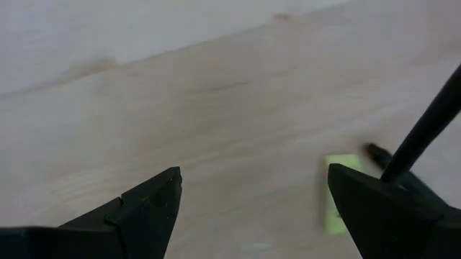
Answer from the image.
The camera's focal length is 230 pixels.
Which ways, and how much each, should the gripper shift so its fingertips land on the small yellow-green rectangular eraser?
right by 0.058 metres, down by 0.057 metres, forward by 0.027 metres
